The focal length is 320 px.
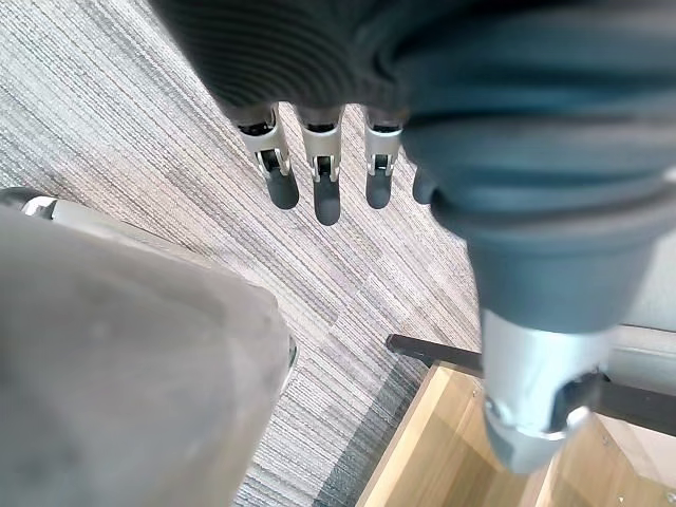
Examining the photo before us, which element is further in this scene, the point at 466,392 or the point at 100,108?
the point at 466,392

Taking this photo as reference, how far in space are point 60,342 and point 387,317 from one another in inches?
17.29

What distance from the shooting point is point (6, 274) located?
4.48 inches

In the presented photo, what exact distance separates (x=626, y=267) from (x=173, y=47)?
1.610 feet

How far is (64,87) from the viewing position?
334 mm

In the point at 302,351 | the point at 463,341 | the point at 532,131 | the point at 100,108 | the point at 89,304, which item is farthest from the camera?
the point at 463,341

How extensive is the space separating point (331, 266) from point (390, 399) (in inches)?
9.49

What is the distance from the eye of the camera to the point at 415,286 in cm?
55.7

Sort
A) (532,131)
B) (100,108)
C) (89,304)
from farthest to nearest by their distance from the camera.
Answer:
(100,108) → (89,304) → (532,131)

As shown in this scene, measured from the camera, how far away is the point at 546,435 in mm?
70

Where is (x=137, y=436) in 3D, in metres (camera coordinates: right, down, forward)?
(-0.094, 0.078, 0.144)

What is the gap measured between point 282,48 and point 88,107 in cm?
40.9

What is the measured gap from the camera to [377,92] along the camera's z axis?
0.200ft

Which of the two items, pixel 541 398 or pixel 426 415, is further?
pixel 426 415

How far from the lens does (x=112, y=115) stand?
0.352m

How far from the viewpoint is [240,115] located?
10.1 cm

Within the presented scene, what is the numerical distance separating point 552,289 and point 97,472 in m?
0.160

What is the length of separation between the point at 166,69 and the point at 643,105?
0.469 metres

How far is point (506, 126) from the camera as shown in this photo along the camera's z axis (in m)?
0.044

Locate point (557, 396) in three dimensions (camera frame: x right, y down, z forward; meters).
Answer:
(0.043, 0.027, 0.065)

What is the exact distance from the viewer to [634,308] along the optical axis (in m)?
0.528

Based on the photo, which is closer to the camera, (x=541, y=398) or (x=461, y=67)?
(x=461, y=67)

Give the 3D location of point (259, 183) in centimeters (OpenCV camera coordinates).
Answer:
(-11.8, -10.6, 42.9)
